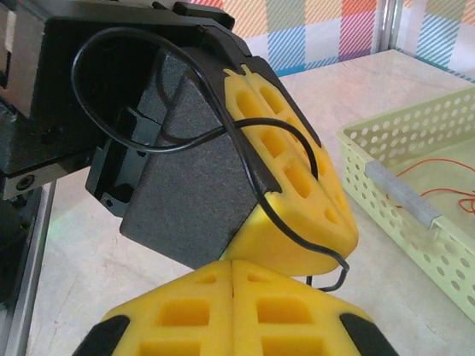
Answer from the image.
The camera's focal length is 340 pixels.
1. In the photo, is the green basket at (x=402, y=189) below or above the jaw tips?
The green basket at (x=402, y=189) appears above the jaw tips in the photo.
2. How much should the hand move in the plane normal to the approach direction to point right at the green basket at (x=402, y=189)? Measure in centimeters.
Move the gripper 14.5 cm to the right and 8.1 cm down.
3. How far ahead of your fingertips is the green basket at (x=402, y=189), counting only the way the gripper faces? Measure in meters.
Around 0.172 m forward.
